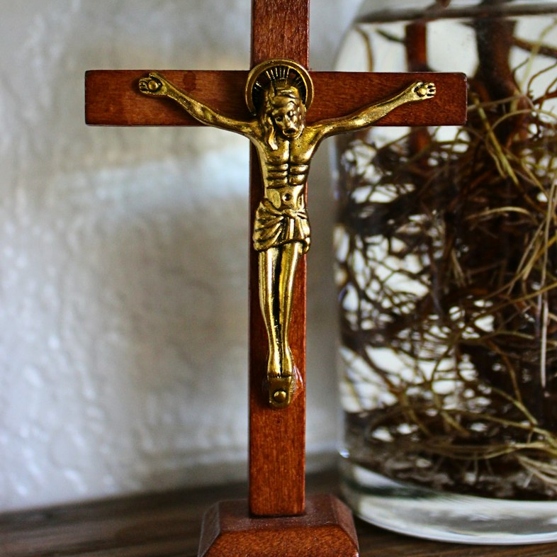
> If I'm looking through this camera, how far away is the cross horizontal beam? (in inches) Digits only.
14.4
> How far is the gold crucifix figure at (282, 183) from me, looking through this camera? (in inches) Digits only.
14.2
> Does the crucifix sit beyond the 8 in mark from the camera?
Yes.
